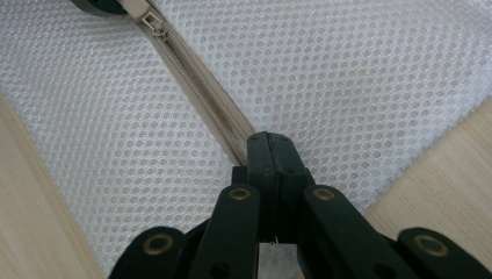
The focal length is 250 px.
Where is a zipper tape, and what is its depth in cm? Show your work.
Pixel: (203, 98)
Opposite edges: (180, 83), (204, 66)
Apparent span = √((204 − 180)² + (83 − 66)²) = 29 px
Physical span ≈ 1.5 cm
Distance from the camera = focal length × physical span ÷ apparent span = 250 × 1.5 ÷ 29 = 12.9 cm
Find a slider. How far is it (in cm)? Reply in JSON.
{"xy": [151, 21], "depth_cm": 12.6}
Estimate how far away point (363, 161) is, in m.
0.107
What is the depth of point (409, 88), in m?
0.111
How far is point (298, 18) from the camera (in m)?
0.121
